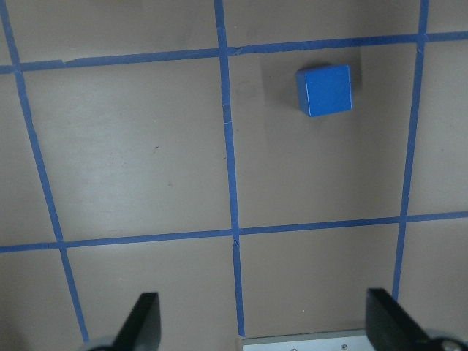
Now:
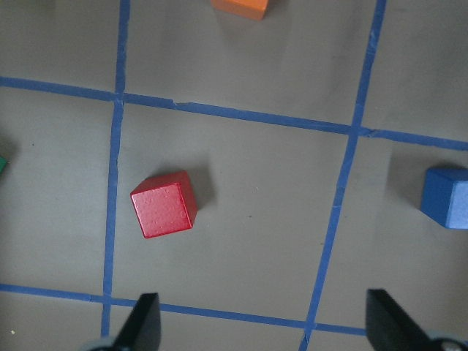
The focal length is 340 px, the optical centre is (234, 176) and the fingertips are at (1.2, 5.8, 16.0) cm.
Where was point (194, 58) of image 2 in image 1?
[68, 19]
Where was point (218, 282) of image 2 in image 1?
[148, 211]
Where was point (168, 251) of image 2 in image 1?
[99, 192]
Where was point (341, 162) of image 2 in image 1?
[219, 83]
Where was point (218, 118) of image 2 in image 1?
[104, 67]
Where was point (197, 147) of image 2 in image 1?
[95, 96]
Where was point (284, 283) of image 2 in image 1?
[203, 200]
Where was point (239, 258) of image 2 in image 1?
[159, 186]
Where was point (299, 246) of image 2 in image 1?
[206, 164]
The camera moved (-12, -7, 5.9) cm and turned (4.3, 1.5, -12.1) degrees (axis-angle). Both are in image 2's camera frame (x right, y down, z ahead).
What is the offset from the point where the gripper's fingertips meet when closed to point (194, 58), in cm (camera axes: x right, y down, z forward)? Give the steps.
Same point in image 1: (68, 19)
Lens distortion: small
Without the rotation = (68, 19) rotated by (-4.3, -1.5, 12.1) degrees = (96, 16)
Parallax in x = 96 − 194 = -98 px
Pixels from centre = 96 − 234 = -138 px
Depth = (focal length × move right − pixels from centre × move ahead) ÷ parallax = (340 × (-12) − (-138) × 5.9) ÷ (-98) = (-4080 − (-814.2)) ÷ (-98) = -3265.8 ÷ (-98) = 33.3 cm
Right of the camera = (x − centre x) × depth ÷ focal length = (194 − 234) × 33.3 ÷ 340 = -3.9 cm
Down from the camera = (y − centre y) × depth ÷ focal length = (58 − 176) × 33.3 ÷ 340 = -11.6 cm
Offset = (right, down, depth) − fingertips = (-3.9, -11.6, 33.3) − (1.2, 5.8, 16.0) = (-5.1, -17.4, 17.3) cm
Between the fingers? no
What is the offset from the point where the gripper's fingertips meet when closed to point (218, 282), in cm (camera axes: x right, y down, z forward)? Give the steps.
Same point in image 1: (148, 211)
Lens distortion: small
Without the rotation = (148, 211) rotated by (-4.3, -1.5, 12.1) degrees = (129, 217)
Parallax in x = 129 − 218 = -89 px
Pixels from centre = 129 − 234 = -105 px
Depth = (focal length × move right − pixels from centre × move ahead) ÷ parallax = (340 × (-12) − (-105) × 5.9) ÷ (-89) = (-4080 − (-619.5)) ÷ (-89) = -3460.5 ÷ (-89) = 38.9 cm
Right of the camera = (x − centre x) × depth ÷ focal length = (218 − 234) × 38.9 ÷ 340 = -1.8 cm
Down from the camera = (y − centre y) × depth ÷ focal length = (282 − 176) × 38.9 ÷ 340 = 12.1 cm
Offset = (right, down, depth) − fingertips = (-1.8, 12.1, 38.9) − (1.2, 5.8, 16.0) = (-3.0, 6.3, 22.9) cm
Between the fingers? no
